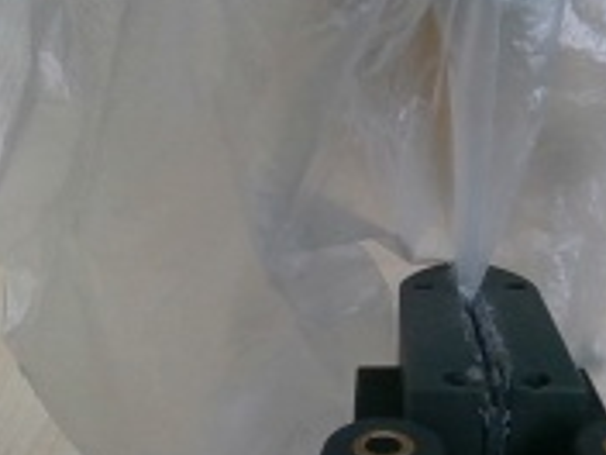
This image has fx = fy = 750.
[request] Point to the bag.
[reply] (270,125)
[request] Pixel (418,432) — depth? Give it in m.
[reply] 0.073
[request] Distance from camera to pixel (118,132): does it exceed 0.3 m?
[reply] No.
